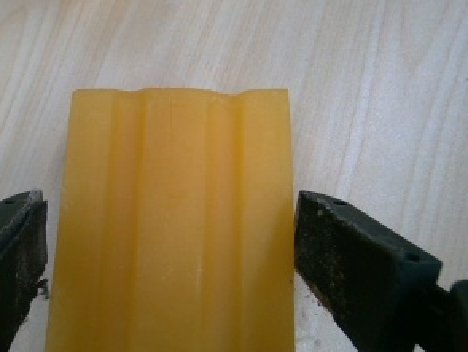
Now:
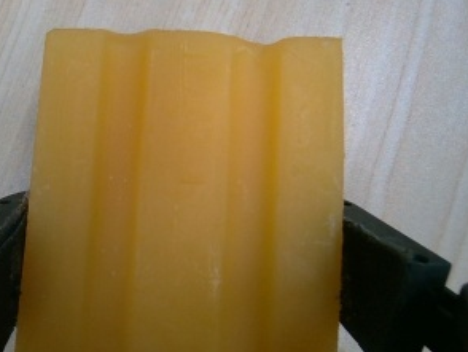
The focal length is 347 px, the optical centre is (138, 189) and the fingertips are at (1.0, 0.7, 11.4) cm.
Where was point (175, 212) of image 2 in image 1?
[166, 219]
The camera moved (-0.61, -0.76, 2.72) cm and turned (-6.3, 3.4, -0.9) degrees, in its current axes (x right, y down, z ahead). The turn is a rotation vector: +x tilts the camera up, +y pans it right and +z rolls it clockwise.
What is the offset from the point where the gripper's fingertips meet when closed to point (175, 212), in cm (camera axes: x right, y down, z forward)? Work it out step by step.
Same point in image 1: (166, 219)
Lens distortion: small
Without the rotation = (166, 219) rotated by (6.3, -3.4, 0.9) degrees = (145, 181)
Parallax in y = 181 - 212 = -31 px
Pixels from centre = 181 - 189 = -8 px
Depth = (focal length * move down - pixels from centre * move ahead) / parallax = (347 * (-0.76) - (-8) * 2.72) / (-31) = (-263.72 - (-21.76)) / (-31) = -241.96 / (-31) = 7.8 cm
Right of the camera = (x - centre x) * depth / focal length = (175 - 138) * 7.8 / 347 = 0.8 cm
Down from the camera = (y - centre y) * depth / focal length = (212 - 189) * 7.8 / 347 = 0.5 cm
Offset = (right, down, depth) - fingertips = (0.8, 0.5, 7.8) - (1.0, 0.7, 11.4) = (-0.2, -0.2, -3.6) cm
If I closed now, would that point be between the fingertips? maybe
